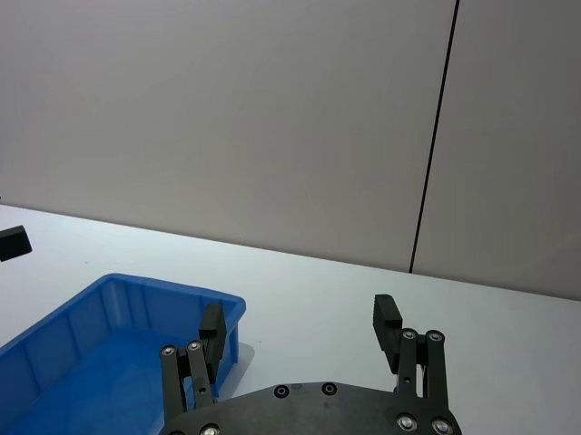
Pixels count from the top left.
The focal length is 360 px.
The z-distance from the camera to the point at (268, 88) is 53.9 centimeters.
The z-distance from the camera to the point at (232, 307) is 38.0 centimeters.
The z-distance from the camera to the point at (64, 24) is 58.1 centimeters.
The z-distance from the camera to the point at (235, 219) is 63.9 centimeters.
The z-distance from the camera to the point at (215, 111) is 57.4 centimeters.
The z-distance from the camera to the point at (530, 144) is 46.3 centimeters.
